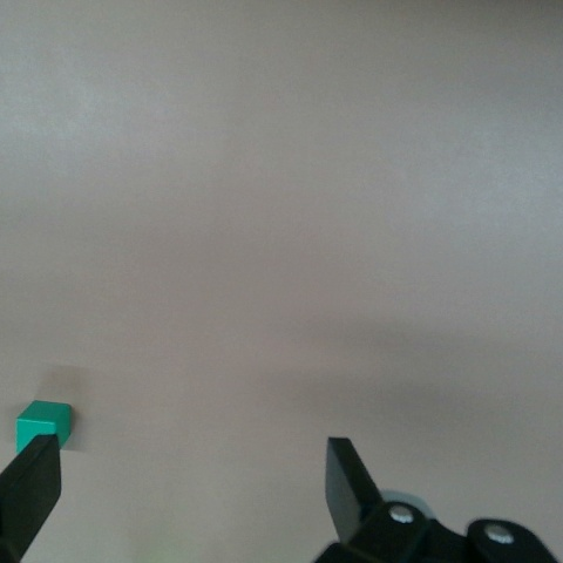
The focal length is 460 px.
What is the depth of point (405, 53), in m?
0.505
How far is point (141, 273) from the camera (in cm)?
55.8
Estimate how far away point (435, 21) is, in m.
0.498
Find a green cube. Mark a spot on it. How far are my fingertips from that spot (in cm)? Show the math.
Where the fingertips would meet: at (198, 448), depth ≈ 16.4 cm
Green cube: at (41, 425), depth ≈ 54.6 cm
Forward = object depth - fingertip depth = 54.6 - 16.4 = 38.2 cm
Right of the fingertips ≈ -21.5 cm
Down from the fingertips ≈ 11.2 cm
Total distance = √(forward² + right² + down²) = √(38.2² + (-21.5)² + 11.2²) = 45.2 cm
